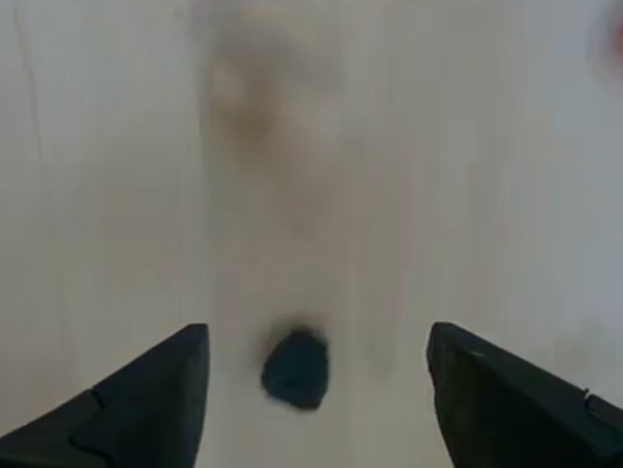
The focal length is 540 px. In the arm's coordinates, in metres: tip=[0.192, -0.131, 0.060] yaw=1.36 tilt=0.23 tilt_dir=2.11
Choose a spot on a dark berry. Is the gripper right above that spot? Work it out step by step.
Dark berry: pixel (297, 369)
Going straight down, the gripper lands at: (266, 273)
Gap right in the picture ≈ 0.010 m
Gap up in the picture ≈ -0.035 m
Picture right, in the arm's axes = (cos(yaw), sin(yaw)) = (cos(1.36), sin(1.36)) = (0.209, 0.978)
Picture up, in the arm's axes = (-sin(yaw), cos(yaw)) = (-0.978, 0.209)
Move = gap right · picture right + gap up · picture up = 0.010 · (0.209, 0.978) + (-0.035) · (-0.978, 0.209) = (0.036, 0.002) m
Goal = tip + move = (0.192, -0.131) + (0.036, 0.002) = (0.228, -0.129) m
Length of the move = √(0.036² + 0.002²) = 0.036 m
Lined up (within 0.02 m)? 0.036 ≥ 0.02, so no
